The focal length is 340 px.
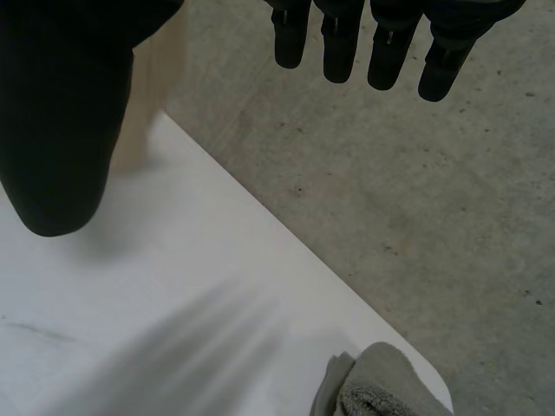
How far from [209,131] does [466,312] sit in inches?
24.32

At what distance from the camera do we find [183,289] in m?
0.356

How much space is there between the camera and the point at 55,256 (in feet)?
0.945

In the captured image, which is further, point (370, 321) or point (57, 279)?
point (370, 321)

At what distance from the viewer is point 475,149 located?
571 mm

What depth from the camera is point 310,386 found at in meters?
0.364

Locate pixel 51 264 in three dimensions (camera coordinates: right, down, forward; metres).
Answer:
(-0.184, 0.049, 0.280)

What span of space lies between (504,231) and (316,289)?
12.98 inches

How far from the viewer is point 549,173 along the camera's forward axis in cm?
53.8

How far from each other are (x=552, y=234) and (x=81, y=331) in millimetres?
662

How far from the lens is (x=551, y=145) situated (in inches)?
20.98

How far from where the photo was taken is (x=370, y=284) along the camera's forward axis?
66.0 cm

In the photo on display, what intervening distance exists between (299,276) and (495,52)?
48.2cm

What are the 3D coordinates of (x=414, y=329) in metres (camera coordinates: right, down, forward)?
(0.263, 0.235, 0.640)

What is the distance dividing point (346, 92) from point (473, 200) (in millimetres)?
295

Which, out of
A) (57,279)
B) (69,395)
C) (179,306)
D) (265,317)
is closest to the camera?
(69,395)

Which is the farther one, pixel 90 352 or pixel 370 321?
pixel 370 321

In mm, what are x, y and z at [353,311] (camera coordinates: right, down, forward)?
(137, 185, 593)

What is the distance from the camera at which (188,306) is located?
34.2cm

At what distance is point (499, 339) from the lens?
0.589m

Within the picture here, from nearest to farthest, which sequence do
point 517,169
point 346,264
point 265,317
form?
point 265,317
point 517,169
point 346,264

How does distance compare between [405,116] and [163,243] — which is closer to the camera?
[163,243]

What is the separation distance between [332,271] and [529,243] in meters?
0.337
